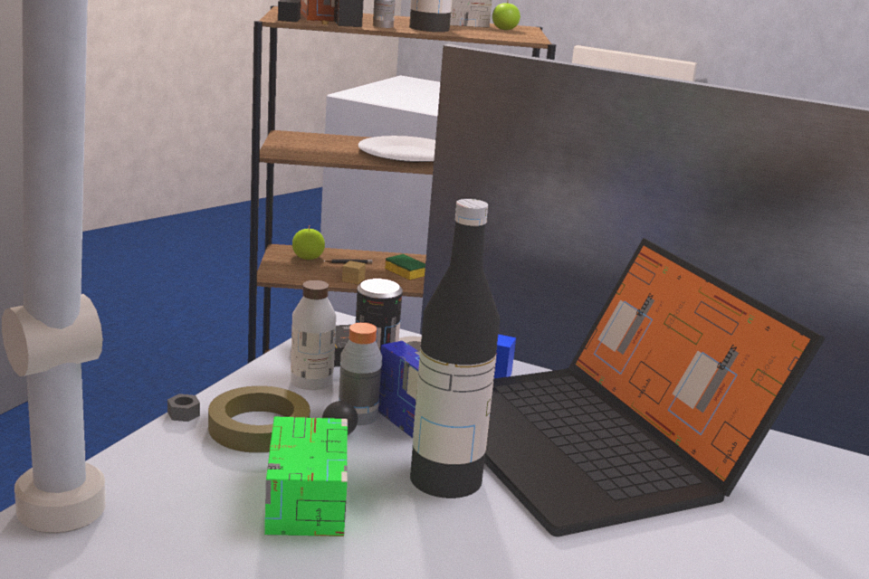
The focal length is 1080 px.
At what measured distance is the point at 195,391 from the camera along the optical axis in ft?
10.505

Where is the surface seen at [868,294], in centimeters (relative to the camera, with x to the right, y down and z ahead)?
(60.5, 0.7, 149.9)

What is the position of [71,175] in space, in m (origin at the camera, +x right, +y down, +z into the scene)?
(-0.293, -0.092, 0.867)

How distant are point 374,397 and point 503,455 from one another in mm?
164

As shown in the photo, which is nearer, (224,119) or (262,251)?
(262,251)

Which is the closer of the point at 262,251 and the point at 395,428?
the point at 395,428

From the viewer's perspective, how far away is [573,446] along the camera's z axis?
1189 millimetres

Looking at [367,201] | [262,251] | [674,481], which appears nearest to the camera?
[674,481]

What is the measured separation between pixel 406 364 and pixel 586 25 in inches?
144.67

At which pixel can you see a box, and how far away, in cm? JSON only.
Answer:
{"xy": [307, 478], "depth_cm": 99.3}

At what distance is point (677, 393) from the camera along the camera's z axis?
1219mm

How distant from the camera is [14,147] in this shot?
9.200ft

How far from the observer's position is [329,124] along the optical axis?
3.496m

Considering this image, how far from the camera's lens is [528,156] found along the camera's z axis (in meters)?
1.664

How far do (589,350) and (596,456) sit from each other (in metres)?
0.217

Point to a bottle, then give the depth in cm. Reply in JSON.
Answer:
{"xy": [313, 338], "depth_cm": 126.7}

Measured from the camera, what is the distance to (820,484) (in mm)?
1178

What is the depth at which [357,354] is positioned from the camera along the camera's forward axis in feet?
3.914

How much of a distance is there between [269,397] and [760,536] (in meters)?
0.550
